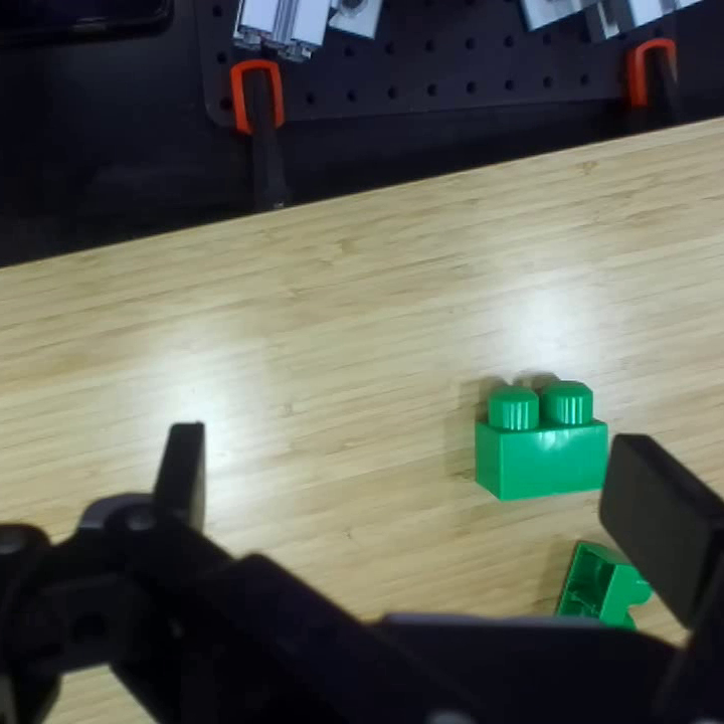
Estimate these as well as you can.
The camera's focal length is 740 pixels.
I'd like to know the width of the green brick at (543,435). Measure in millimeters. 71 mm
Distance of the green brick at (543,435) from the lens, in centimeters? 40.3 cm
